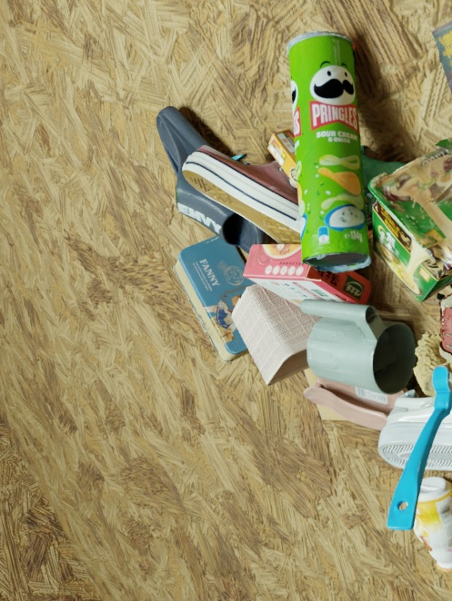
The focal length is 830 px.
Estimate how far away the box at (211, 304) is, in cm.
118.6
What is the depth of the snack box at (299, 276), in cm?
97.4
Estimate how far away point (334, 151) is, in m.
0.807
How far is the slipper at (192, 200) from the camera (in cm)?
113.0
